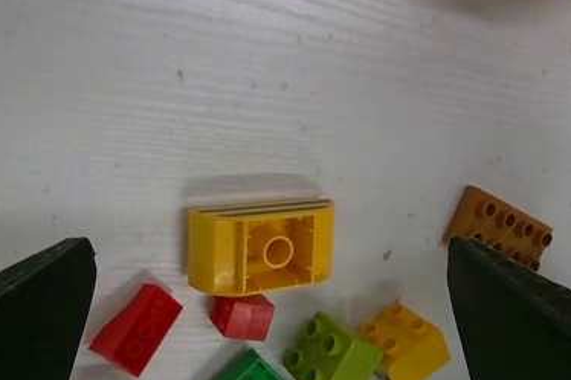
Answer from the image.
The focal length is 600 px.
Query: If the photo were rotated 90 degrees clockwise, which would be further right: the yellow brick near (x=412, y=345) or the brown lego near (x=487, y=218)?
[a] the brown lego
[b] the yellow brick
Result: a
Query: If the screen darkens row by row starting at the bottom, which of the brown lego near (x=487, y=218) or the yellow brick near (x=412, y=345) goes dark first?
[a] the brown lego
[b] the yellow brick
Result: b
